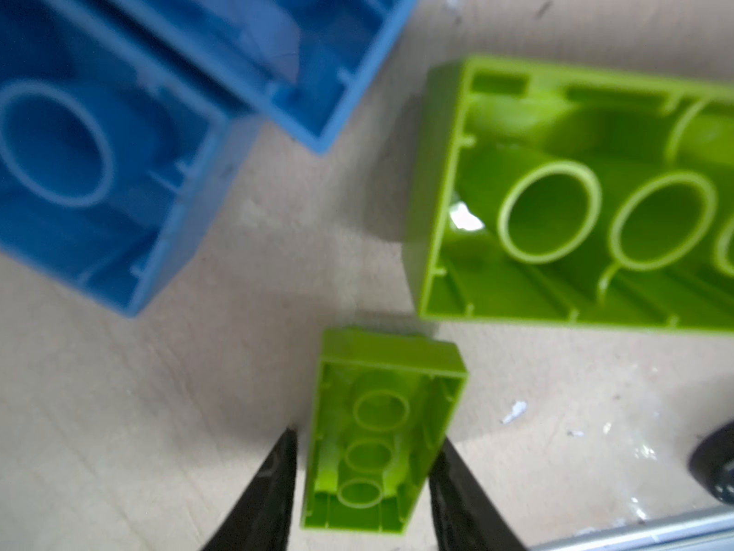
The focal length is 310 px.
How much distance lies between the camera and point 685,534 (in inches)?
5.24

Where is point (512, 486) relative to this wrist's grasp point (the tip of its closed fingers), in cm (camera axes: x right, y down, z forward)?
(5.4, 2.1, 1.5)

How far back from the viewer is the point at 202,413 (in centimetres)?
8.9

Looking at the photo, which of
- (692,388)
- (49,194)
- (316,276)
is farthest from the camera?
(692,388)

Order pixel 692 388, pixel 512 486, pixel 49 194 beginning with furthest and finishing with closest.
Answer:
pixel 512 486, pixel 692 388, pixel 49 194

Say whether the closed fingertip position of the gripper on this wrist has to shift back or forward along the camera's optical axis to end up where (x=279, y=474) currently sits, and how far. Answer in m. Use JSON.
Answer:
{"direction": "back", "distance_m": 0.020}

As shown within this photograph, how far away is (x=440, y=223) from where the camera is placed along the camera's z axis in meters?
0.04

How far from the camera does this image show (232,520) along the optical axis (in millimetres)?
63

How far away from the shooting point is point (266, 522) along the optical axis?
66 millimetres

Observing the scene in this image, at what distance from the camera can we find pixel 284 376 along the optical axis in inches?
3.28

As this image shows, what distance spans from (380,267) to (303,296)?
1.9 centimetres

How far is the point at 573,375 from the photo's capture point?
0.09 m

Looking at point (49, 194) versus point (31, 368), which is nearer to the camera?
point (49, 194)

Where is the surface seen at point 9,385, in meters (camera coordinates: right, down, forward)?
(-0.097, 0.028, 0.083)

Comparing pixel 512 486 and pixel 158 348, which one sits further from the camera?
pixel 512 486

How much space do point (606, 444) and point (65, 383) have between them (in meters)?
0.16

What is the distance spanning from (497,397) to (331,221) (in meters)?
0.07

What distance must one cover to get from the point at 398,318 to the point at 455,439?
48 millimetres

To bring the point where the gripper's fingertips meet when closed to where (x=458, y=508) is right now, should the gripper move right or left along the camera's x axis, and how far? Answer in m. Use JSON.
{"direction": "right", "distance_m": 0.023}

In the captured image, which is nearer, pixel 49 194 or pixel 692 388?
pixel 49 194

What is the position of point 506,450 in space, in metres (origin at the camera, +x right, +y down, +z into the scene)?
(0.045, 0.052, 0.101)

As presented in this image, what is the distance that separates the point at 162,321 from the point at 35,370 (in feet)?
0.13

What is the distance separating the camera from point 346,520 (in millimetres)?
90

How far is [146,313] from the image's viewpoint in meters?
0.07

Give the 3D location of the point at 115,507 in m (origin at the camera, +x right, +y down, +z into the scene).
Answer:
(-0.091, 0.078, 0.112)

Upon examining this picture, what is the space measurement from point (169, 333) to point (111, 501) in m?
0.08

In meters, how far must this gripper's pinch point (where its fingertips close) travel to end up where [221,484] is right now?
0.05
